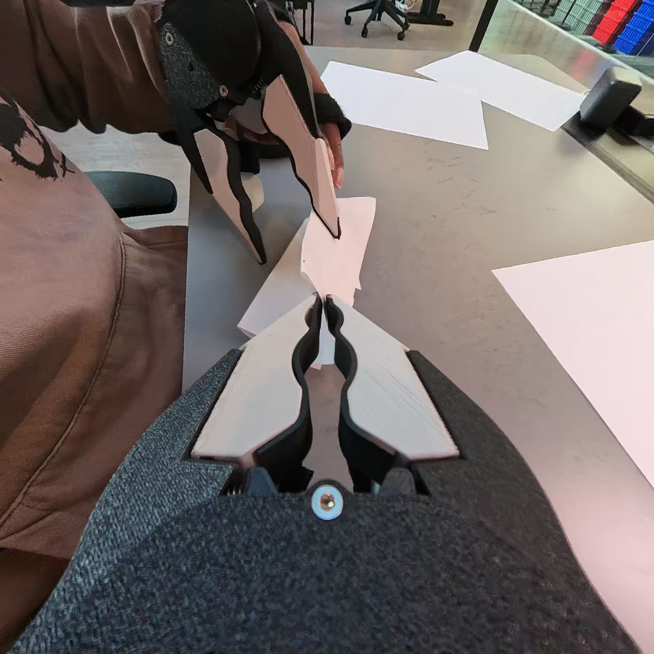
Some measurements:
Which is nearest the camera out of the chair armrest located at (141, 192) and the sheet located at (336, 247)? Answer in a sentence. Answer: Between the sheet located at (336, 247) and the chair armrest located at (141, 192), the nearer to the camera turns out to be the sheet.
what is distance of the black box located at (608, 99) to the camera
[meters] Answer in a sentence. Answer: The z-distance from the camera to the black box located at (608, 99) is 0.431 meters.
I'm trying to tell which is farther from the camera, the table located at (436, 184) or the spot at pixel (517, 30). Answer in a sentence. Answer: When the table located at (436, 184) and the spot at pixel (517, 30) are compared by camera distance, the farther is the spot at pixel (517, 30).
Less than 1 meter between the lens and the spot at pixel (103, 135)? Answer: No.
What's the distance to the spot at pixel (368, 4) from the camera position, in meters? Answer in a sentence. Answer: The spot at pixel (368, 4) lies at roughly 2.686 meters from the camera.
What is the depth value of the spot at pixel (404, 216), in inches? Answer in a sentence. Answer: The distance from the camera to the spot at pixel (404, 216) is 12.1 inches.
